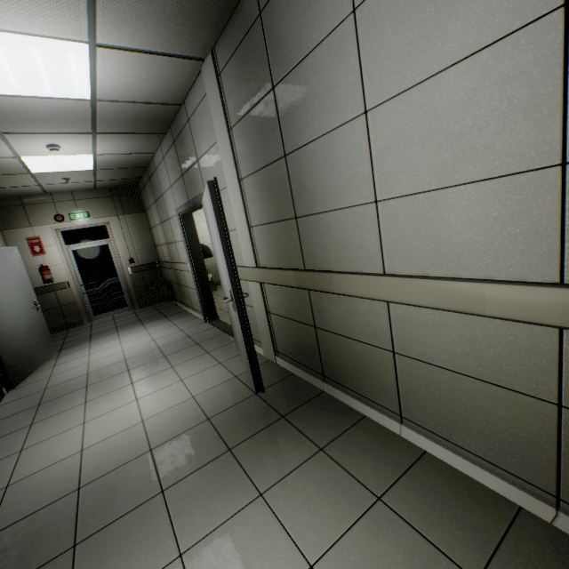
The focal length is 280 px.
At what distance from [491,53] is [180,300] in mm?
7175

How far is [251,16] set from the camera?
84.4 inches

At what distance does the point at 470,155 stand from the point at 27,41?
3200 millimetres

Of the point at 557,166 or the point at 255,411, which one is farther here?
the point at 255,411

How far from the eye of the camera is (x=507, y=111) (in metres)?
1.09

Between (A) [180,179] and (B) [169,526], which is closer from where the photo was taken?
(B) [169,526]

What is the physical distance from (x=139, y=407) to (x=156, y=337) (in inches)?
94.2

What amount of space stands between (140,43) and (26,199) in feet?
20.9

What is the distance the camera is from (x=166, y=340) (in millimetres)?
4934

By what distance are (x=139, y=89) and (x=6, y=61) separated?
1.08 metres

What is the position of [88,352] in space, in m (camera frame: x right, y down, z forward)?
(-3.53, 1.22, 5.12)

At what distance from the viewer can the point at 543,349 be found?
3.95ft

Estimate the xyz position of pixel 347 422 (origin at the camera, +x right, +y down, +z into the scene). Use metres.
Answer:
(0.49, 1.09, 2.24)

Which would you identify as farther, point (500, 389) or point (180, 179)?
point (180, 179)

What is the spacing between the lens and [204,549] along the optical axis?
1.52 m

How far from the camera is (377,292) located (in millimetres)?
1804

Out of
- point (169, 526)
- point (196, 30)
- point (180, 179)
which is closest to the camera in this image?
point (169, 526)

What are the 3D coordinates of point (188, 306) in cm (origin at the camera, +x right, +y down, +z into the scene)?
(-222, 50, 659)

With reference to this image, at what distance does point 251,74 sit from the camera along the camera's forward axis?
2.33 metres

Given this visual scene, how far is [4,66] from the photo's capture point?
2.39 metres

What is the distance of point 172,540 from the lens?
1599 millimetres

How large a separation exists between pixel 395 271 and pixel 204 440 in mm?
1998

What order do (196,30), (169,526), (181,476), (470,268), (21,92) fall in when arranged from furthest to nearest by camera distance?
1. (21,92)
2. (196,30)
3. (181,476)
4. (169,526)
5. (470,268)
